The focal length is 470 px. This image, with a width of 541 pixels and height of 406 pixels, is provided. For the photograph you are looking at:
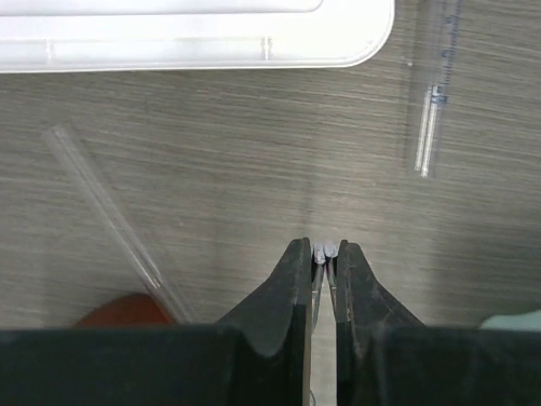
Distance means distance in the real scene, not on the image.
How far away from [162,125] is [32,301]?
0.154 m

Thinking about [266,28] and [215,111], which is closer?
[266,28]

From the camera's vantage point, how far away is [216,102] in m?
0.310

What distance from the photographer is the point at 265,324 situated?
8.0 cm

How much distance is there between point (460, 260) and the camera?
0.317 m

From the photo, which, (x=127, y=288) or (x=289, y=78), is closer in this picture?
(x=289, y=78)

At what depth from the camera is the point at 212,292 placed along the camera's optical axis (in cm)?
33.5

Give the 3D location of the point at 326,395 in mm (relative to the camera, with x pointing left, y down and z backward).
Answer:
(-42, 142, -344)

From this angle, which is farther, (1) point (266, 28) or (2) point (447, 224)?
(2) point (447, 224)

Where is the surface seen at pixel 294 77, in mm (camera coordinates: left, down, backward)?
(-16, -82, -303)

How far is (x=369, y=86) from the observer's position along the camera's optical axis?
300 mm

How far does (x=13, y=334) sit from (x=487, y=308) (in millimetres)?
342

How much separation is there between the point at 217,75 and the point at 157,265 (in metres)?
0.135

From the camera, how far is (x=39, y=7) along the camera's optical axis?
0.303m

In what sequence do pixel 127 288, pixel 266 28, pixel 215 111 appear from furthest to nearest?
1. pixel 127 288
2. pixel 215 111
3. pixel 266 28

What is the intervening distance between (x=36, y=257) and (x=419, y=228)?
0.264 m

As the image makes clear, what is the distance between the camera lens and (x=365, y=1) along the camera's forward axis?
0.913 ft

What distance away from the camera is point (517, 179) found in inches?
11.94

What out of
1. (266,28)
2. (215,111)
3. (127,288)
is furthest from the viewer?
(127,288)

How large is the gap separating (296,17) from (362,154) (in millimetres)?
97

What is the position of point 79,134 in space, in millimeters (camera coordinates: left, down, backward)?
(124, -45, -321)

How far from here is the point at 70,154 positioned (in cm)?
32.4

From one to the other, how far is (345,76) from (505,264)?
174 millimetres
